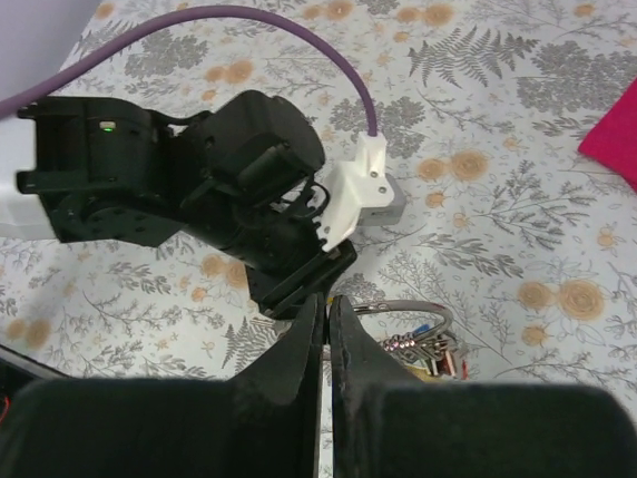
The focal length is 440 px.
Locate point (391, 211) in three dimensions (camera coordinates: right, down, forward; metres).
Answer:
(0.059, -0.022, 0.353)

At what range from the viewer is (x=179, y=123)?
12.15 inches

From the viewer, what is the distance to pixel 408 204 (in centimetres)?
48.9

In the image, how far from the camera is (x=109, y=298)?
22.06 inches

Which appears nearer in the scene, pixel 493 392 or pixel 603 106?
pixel 493 392

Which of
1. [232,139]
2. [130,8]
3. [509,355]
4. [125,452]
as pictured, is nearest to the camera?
[125,452]

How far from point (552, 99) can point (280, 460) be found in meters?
0.55

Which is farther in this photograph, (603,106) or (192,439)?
(603,106)

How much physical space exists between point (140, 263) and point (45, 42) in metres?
0.54

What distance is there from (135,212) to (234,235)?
8.1 centimetres

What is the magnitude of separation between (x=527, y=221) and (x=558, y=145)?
97 millimetres

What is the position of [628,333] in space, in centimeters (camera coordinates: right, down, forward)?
(27.8, 8.5, 37.7)

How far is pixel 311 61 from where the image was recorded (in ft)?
2.02

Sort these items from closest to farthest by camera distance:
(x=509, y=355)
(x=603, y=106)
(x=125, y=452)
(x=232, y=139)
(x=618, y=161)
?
(x=125, y=452) < (x=232, y=139) < (x=509, y=355) < (x=618, y=161) < (x=603, y=106)

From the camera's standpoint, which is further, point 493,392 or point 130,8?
point 130,8

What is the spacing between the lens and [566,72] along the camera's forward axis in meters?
0.49

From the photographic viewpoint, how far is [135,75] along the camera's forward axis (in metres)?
0.72

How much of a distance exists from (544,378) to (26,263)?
0.67 m

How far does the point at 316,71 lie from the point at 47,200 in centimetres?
45.1

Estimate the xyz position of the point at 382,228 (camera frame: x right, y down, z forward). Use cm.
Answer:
(7.2, -1.1, 48.7)

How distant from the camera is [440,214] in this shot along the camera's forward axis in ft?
1.55

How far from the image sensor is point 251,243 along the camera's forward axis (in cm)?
33.2

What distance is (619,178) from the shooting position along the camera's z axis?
0.43m
